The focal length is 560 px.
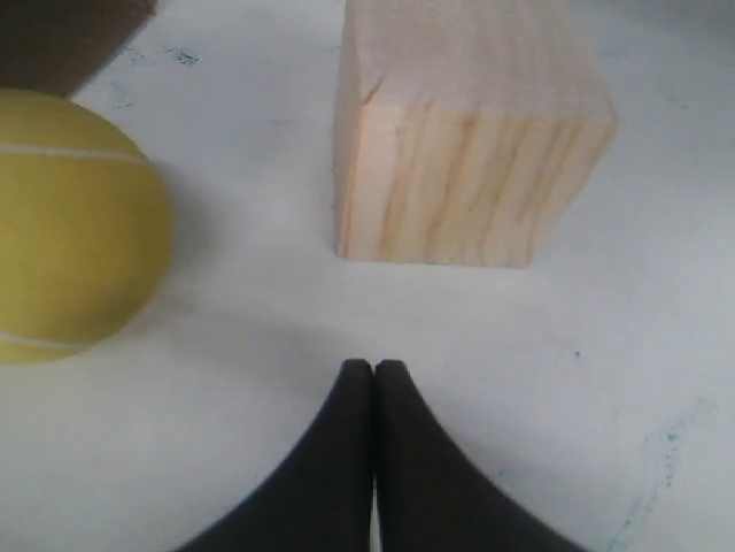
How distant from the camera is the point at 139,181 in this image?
135 millimetres

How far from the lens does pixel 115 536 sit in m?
0.127

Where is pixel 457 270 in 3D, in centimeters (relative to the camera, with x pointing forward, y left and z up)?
(18.3, -3.0, -0.7)

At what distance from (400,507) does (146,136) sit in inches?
6.80

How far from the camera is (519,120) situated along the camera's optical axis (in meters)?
0.134

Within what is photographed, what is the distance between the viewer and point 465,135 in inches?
5.38

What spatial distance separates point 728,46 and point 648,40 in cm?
4.4

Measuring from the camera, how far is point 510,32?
15.4cm

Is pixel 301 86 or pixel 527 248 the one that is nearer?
pixel 527 248

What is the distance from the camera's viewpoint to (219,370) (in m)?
0.153

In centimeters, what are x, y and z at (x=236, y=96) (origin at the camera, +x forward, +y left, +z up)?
(22.1, 5.1, 6.0)

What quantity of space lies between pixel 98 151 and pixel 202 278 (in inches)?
2.14

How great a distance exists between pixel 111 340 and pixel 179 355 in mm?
19

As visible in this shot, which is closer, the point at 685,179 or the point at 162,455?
the point at 162,455

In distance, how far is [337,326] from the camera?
0.166m

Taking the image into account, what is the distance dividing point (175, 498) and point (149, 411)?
0.023 m

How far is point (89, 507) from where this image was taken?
130 mm

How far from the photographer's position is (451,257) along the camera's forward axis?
0.178 metres

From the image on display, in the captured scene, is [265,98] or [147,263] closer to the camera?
[147,263]

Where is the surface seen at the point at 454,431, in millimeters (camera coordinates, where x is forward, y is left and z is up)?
(151, -24, -48)

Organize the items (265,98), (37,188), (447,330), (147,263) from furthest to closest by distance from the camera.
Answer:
(265,98)
(447,330)
(147,263)
(37,188)

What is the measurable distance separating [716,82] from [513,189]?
7.08 inches

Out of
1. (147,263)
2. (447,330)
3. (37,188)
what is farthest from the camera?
(447,330)
